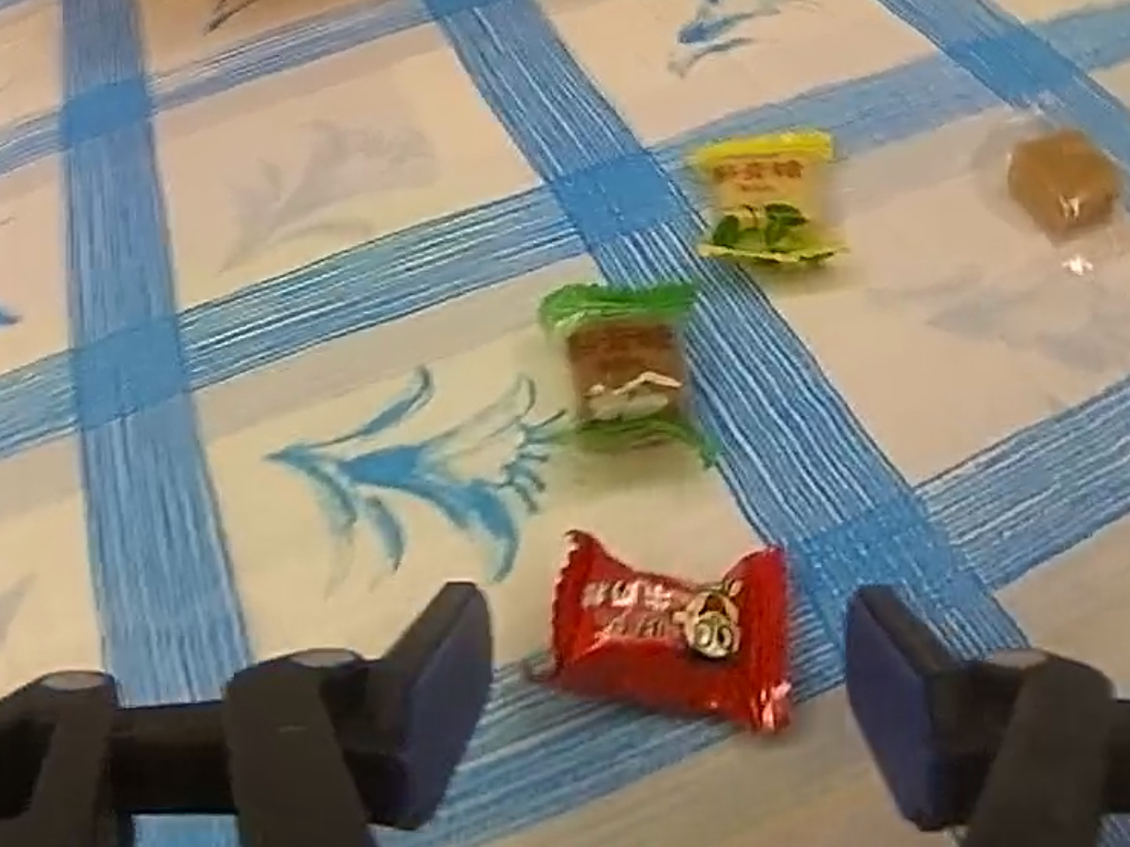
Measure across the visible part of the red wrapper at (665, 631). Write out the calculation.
True size ≈ 3.5 cm
Endpoints: (553, 622), (786, 641)
Apparent size = √((786 − 553)² + (641 − 622)²) = 234 px
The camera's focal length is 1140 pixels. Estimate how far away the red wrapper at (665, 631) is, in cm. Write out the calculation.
Distance = focal length × true size ÷ apparent size = 1140 × 3.5 ÷ 234 = 17.1 cm
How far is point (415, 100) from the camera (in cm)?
29.0
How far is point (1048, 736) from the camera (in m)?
0.08
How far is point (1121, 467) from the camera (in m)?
0.20
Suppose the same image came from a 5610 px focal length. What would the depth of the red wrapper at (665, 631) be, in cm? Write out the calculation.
Distance = focal length × true size ÷ apparent size = 5610 × 3.5 ÷ 234 = 83.9 cm
